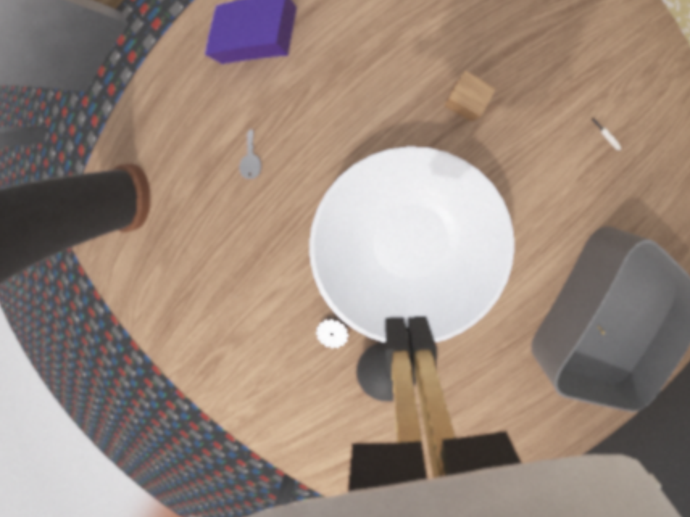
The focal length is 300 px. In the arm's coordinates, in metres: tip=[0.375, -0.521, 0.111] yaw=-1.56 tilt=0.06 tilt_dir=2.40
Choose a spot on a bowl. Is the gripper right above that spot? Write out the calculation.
Bowl: pixel (411, 242)
Going straight down, the gripper lands at: (400, 248)
Offset right in the picture ~ 0.011 m
Offset up in the picture ~ 0.007 m
Picture right, in the arm's axes = (cos(yaw), sin(yaw)) = (cos(-1.56), sin(-1.56)) = (0.011, -1.000)
Picture up, in the arm's axes = (-sin(yaw), cos(yaw)) = (1.000, 0.011)
Move = offset right * picture right + offset up * picture up = 0.011 * (0.011, -1.000) + 0.007 * (1.000, 0.011) = (0.007, -0.011) m
Target = tip + move = (0.375, -0.521) + (0.007, -0.011) = (0.382, -0.532) m
Length of the move = sqrt(0.007**2 + (-0.011)**2) = 0.013 m
Lined up (within 0.02 m)? 0.013 < 0.02, so yes
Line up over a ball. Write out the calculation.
Ball: pixel (374, 374)
Going straight down, the gripper lands at: (400, 248)
Offset right in the picture ~ -0.025 m
Offset up in the picture ~ -0.110 m
Picture right, in the arm's axes = (cos(yaw), sin(yaw)) = (cos(-1.56), sin(-1.56)) = (0.011, -1.000)
Picture up, in the arm's axes = (-sin(yaw), cos(yaw)) = (1.000, 0.011)
Move = offset right * picture right + offset up * picture up = -0.025 * (0.011, -1.000) + (-0.110) * (1.000, 0.011) = (-0.110, 0.024) m
Target = tip + move = (0.375, -0.521) + (-0.110, 0.024) = (0.265, -0.497) m
Length of the move = sqrt((-0.110)**2 + 0.024**2) = 0.113 m
Lined up before the move (within 0.02 m)? 0.113 >= 0.02, so no
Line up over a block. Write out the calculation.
Block: pixel (469, 97)
Going straight down, the gripper lands at: (400, 248)
Offset right in the picture ~ 0.062 m
Offset up in the picture ~ 0.144 m
Picture right, in the arm's axes = (cos(yaw), sin(yaw)) = (cos(-1.56), sin(-1.56)) = (0.011, -1.000)
Picture up, in the arm's axes = (-sin(yaw), cos(yaw)) = (1.000, 0.011)
Move = offset right * picture right + offset up * picture up = 0.062 * (0.011, -1.000) + 0.144 * (1.000, 0.011) = (0.145, -0.060) m
Target = tip + move = (0.375, -0.521) + (0.145, -0.060) = (0.520, -0.581) m
Length of the move = sqrt(0.145**2 + (-0.060)**2) = 0.157 m
Lined up before the move (within 0.02 m)? 0.157 >= 0.02, so no
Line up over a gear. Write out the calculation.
Gear: pixel (332, 330)
Going straight down, the gripper lands at: (400, 248)
Offset right in the picture ~ -0.073 m
Offset up in the picture ~ -0.087 m
Picture right, in the arm's axes = (cos(yaw), sin(yaw)) = (cos(-1.56), sin(-1.56)) = (0.011, -1.000)
Picture up, in the arm's axes = (-sin(yaw), cos(yaw)) = (1.000, 0.011)
Move = offset right * picture right + offset up * picture up = -0.073 * (0.011, -1.000) + (-0.087) * (1.000, 0.011) = (-0.088, 0.072) m
Target = tip + move = (0.375, -0.521) + (-0.088, 0.072) = (0.287, -0.449) m
Length of the move = sqrt((-0.088)**2 + 0.072**2) = 0.114 m
Lined up before the move (within 0.02 m)? 0.114 >= 0.02, so no
